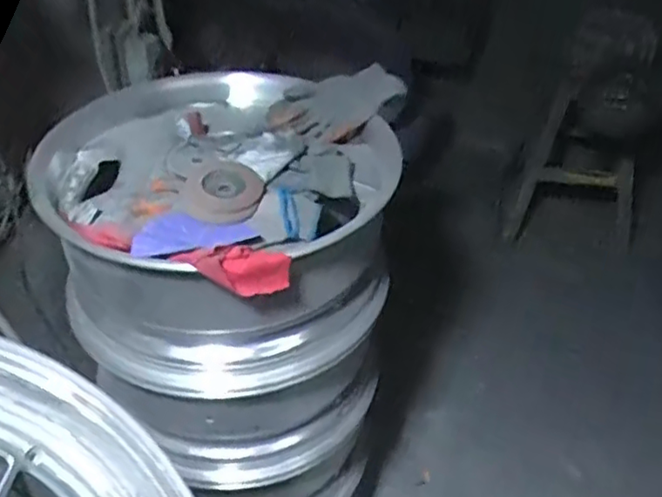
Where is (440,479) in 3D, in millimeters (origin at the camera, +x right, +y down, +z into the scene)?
(243, 512, 1415)

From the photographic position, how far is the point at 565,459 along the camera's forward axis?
1552 millimetres

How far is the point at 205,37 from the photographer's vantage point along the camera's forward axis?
1374 mm

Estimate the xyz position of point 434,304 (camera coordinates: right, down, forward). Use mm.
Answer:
(320, 174, 1977)

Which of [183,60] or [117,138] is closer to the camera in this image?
[117,138]

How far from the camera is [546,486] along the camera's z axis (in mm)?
1440

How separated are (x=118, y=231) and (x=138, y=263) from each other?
0.203 ft

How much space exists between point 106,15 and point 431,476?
44.59 inches

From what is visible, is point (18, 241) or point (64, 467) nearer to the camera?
point (64, 467)

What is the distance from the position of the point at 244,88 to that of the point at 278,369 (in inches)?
17.06

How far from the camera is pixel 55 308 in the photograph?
1044mm

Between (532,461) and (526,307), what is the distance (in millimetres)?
552

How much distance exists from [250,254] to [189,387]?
0.252m

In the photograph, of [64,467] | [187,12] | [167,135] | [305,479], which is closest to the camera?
[64,467]

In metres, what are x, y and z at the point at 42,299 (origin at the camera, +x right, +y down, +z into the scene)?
(-0.466, 0.082, 1.028)

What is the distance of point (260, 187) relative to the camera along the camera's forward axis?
809 mm

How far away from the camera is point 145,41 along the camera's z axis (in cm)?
114.0

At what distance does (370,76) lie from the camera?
38.17 inches

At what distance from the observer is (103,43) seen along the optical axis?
42.32 inches

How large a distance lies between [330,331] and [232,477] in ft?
1.024

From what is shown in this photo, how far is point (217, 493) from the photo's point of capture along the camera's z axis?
989mm

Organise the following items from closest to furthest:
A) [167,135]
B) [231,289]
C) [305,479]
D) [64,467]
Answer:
[64,467], [231,289], [167,135], [305,479]
